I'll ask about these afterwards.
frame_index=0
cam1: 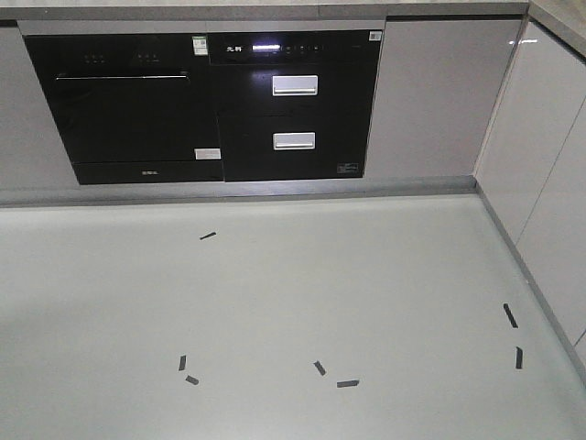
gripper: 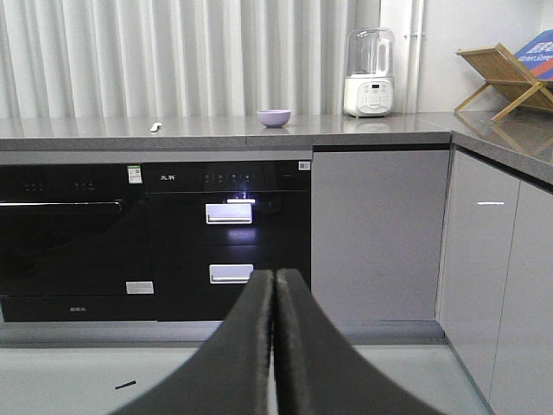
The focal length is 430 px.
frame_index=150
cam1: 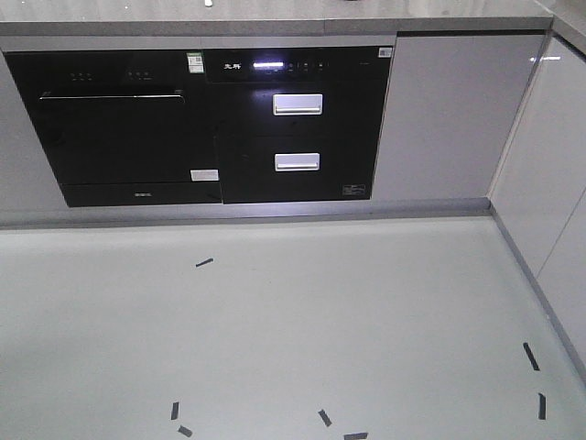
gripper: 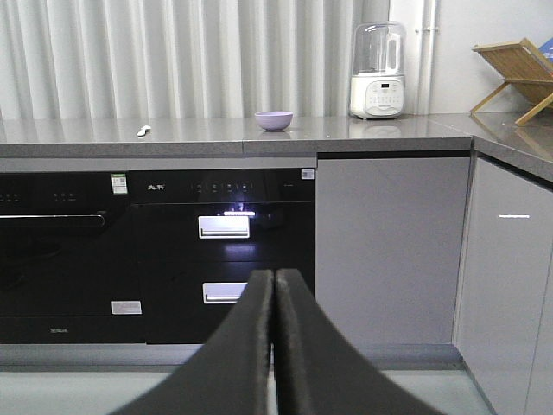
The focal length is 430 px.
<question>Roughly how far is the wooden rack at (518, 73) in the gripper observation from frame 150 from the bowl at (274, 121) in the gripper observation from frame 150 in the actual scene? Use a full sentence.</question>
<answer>Measured in 3D, the distance from the wooden rack at (518, 73) in the gripper observation from frame 150 to the bowl at (274, 121) in the gripper observation from frame 150 is 92cm.</answer>
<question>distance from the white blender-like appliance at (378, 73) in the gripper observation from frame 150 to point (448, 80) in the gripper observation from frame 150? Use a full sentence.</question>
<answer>A string stretched from the white blender-like appliance at (378, 73) in the gripper observation from frame 150 to point (448, 80) in the gripper observation from frame 150 would measure 36cm.</answer>
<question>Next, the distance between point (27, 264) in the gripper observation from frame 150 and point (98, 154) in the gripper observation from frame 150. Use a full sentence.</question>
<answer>In the real scene, point (27, 264) in the gripper observation from frame 150 and point (98, 154) in the gripper observation from frame 150 are separated by 46cm, point to point.</answer>
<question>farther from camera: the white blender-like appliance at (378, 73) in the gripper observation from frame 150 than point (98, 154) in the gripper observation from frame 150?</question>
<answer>yes</answer>
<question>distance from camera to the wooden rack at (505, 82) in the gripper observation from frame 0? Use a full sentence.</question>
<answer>The image puts the wooden rack at (505, 82) in the gripper observation from frame 0 at a depth of 168cm.</answer>
